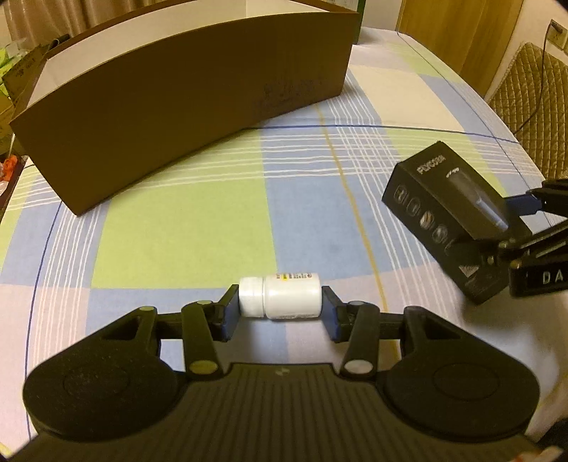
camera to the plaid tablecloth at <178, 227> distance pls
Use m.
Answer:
0.193 m.
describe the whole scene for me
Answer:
A table with a blue, white and yellow-green plaid cloth has a large open brown box at the back and a small white container between the black gripper fingers in front. On the right, a black mechanical hand is next to a dark grey box. Wooden furniture and a tan woven or quilted surface are visible in the background.
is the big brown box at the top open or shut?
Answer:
It's open at the top, with a pale interior showing.
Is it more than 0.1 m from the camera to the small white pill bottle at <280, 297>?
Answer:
Yes.
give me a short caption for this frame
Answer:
Gripper at a small white container on a table
